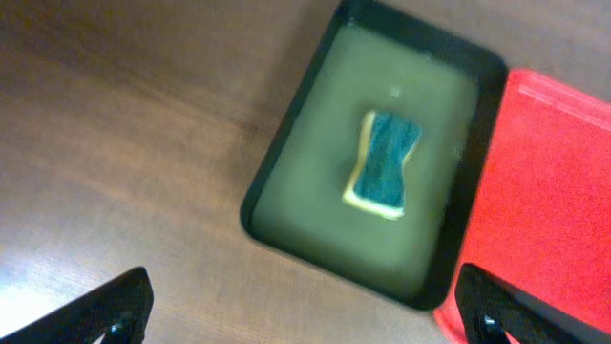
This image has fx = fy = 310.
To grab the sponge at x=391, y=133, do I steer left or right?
right
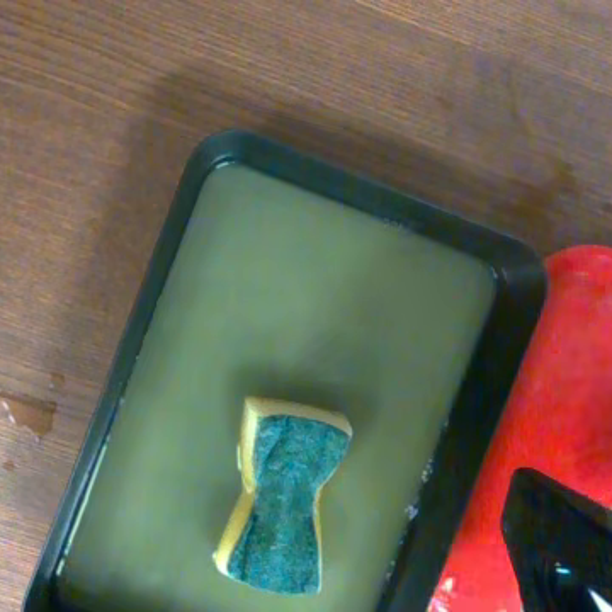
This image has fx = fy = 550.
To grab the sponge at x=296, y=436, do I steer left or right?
right
